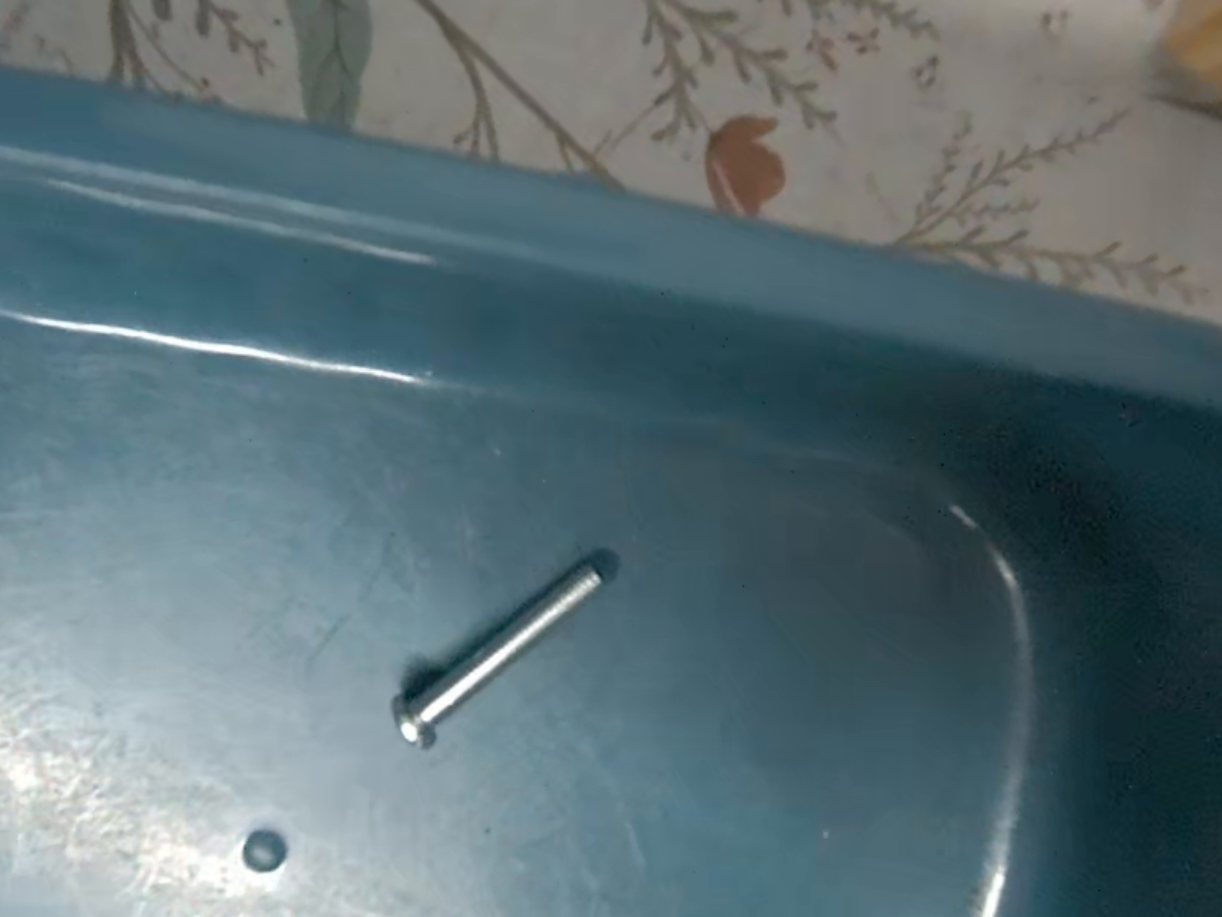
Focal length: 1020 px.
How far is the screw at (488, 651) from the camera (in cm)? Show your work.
Physical span ≈ 3.6 cm
Edge pixels: (401, 734), (593, 554)
Apparent span = √((593 - 401)² + (734 - 554)²) = 263 px
Distance from the camera = focal length · physical span / apparent span = 1020 · 3.6 / 263 = 14.0 cm
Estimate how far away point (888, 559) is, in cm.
14.6
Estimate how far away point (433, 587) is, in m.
0.141
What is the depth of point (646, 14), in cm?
13.0
